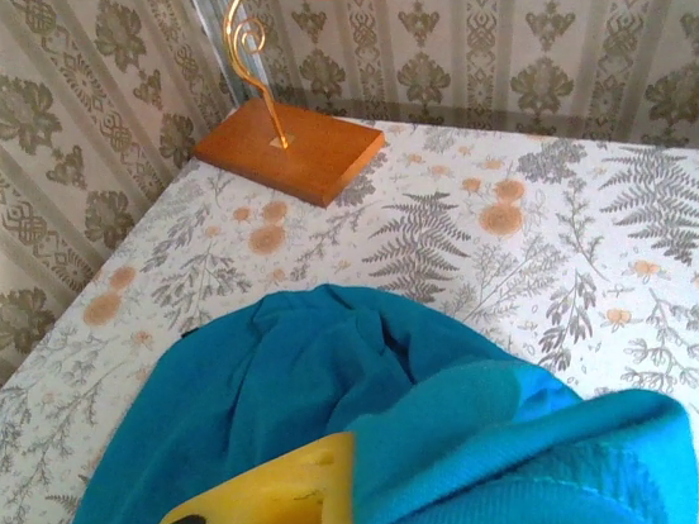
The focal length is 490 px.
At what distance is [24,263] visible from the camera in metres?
0.476

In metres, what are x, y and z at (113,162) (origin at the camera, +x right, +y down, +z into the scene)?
(-0.262, -0.110, 0.551)

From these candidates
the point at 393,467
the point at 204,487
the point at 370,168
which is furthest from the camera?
the point at 370,168

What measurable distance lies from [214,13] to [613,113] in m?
0.500

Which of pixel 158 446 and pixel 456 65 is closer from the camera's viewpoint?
pixel 158 446

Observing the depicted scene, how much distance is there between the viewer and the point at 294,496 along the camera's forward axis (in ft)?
0.232

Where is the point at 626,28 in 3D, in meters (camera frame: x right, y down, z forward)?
(0.272, -0.230, 0.486)

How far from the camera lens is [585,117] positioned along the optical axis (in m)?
0.573

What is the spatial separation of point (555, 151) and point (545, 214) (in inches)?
3.73

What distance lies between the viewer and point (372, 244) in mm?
488

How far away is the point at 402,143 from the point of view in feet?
1.906

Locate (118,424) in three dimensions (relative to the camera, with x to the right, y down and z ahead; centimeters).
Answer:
(-19.5, 13.7, 41.0)

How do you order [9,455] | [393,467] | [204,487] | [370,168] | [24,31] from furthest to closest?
[370,168] → [24,31] → [9,455] → [204,487] → [393,467]

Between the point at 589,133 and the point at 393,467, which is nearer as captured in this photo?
the point at 393,467

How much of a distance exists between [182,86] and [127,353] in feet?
1.142

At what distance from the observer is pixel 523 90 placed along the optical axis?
57.8cm

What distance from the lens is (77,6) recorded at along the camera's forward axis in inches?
19.07

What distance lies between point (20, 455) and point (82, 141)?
30.5cm

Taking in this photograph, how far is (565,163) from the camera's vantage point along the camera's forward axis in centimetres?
51.1

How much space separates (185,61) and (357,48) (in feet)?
0.707

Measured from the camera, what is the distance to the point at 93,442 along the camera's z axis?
40.4 centimetres

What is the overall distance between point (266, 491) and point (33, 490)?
42.4 cm

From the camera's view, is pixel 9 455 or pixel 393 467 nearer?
pixel 393 467
